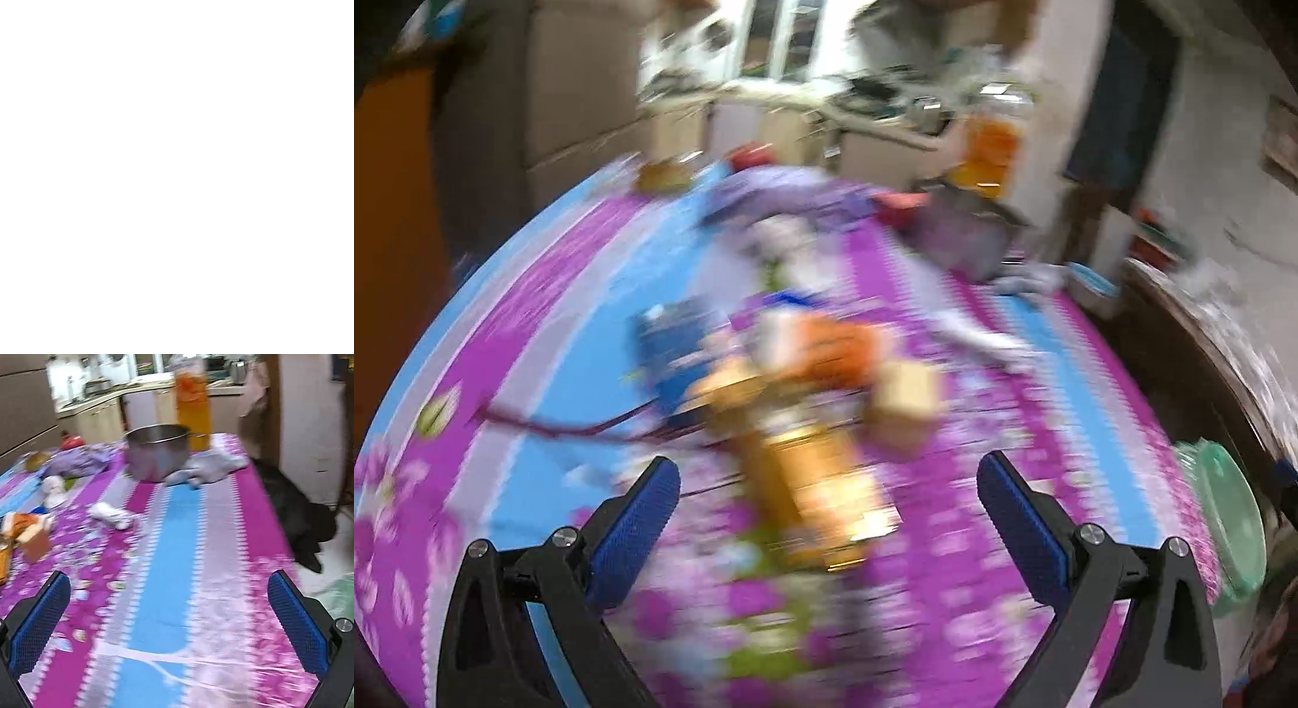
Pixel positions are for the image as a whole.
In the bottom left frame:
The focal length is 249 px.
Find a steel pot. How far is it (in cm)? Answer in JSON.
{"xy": [157, 455], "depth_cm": 46.1}
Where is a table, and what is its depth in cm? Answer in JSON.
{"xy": [170, 550], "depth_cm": 31.6}
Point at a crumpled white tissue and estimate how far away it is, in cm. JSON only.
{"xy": [113, 515], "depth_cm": 36.6}
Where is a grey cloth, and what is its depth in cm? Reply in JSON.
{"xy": [210, 467], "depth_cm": 45.1}
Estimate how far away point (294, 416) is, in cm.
127.0
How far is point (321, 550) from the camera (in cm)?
119.2
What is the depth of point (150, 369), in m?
3.178
